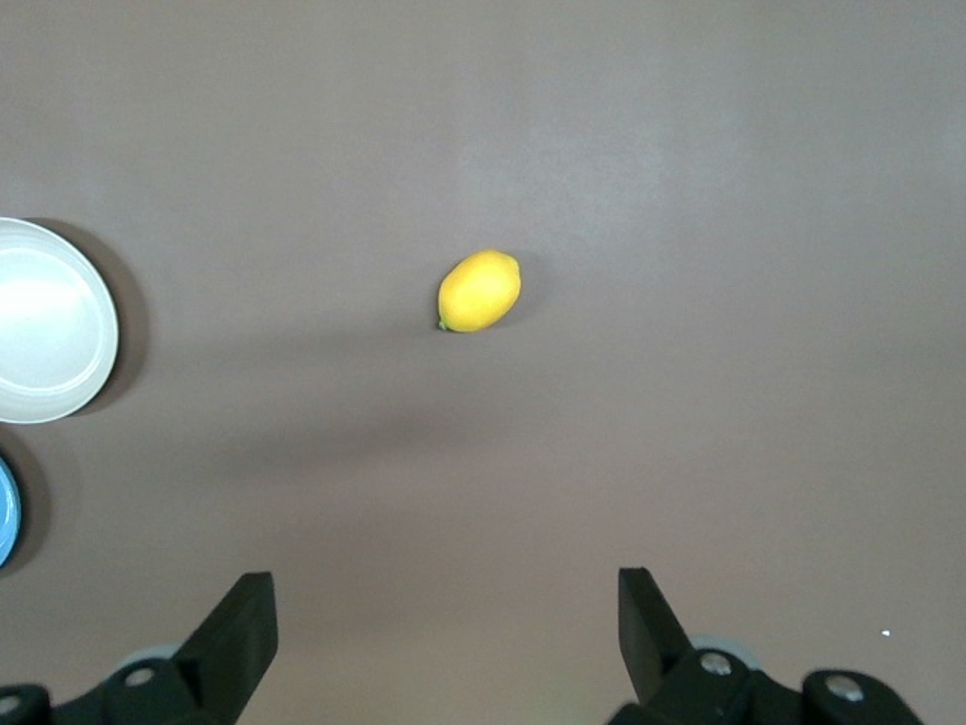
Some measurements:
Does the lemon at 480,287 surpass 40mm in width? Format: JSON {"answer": true}
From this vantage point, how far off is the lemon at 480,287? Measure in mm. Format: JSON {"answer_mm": 526}
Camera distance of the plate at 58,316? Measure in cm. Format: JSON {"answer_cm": 57.8}
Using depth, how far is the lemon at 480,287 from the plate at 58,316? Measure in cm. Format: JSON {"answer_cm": 42.7}
